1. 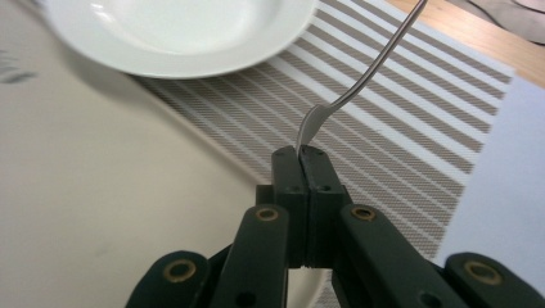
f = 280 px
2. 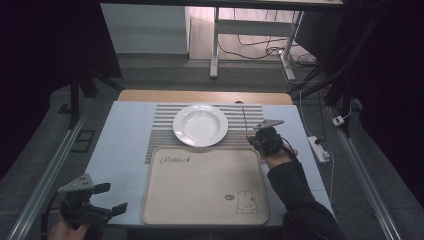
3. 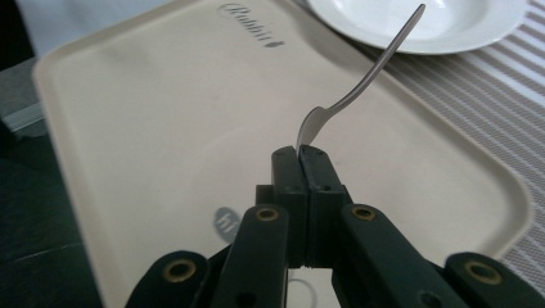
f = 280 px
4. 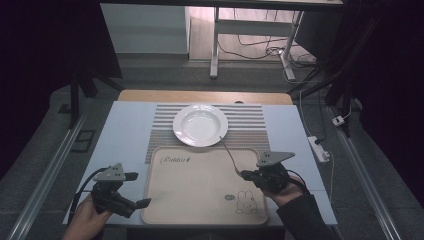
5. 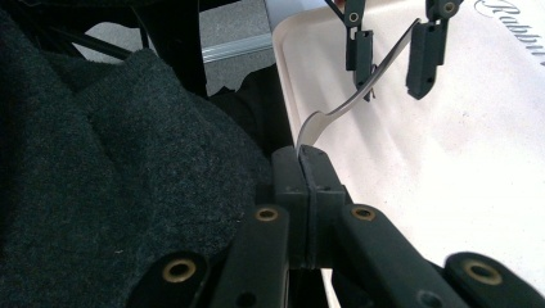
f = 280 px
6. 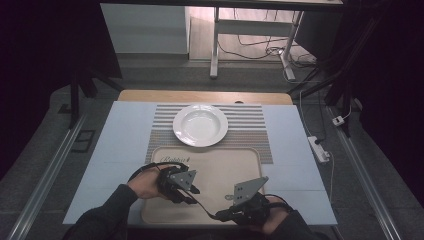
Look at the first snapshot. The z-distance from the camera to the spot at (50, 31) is 22.3 centimetres.
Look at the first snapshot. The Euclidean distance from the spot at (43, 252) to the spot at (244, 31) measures 20.5 centimetres.
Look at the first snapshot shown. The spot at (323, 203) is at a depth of 8.1 centimetres.
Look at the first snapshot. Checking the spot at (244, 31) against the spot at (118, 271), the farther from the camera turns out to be the spot at (244, 31).
